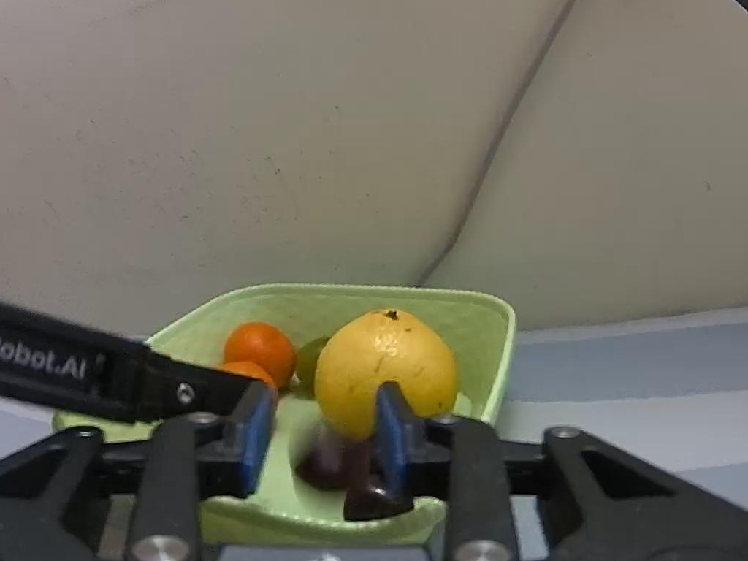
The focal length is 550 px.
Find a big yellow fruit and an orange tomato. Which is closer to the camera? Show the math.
Big yellow fruit: at (380, 346), depth ≈ 23.7 cm
Orange tomato: at (258, 343), depth ≈ 29.9 cm
Comparison: 23.7 < 29.9
Answer: big yellow fruit
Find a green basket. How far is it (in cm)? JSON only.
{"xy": [201, 337], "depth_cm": 31.1}
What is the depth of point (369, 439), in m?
0.23
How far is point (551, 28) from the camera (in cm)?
27.2
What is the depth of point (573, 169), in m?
0.30
